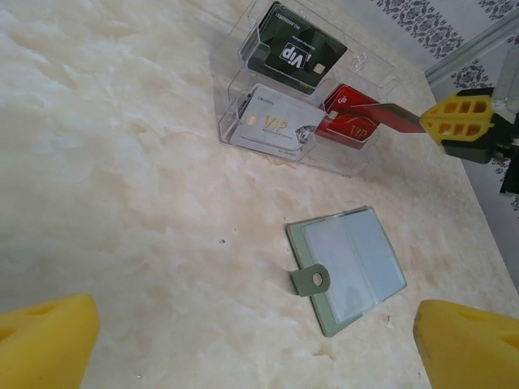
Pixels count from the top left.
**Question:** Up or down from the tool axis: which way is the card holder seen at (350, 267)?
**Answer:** You'd move down.

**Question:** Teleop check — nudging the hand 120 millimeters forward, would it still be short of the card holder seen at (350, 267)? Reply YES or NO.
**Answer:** YES

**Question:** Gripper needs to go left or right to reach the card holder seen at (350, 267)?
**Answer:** Right, no doubt.

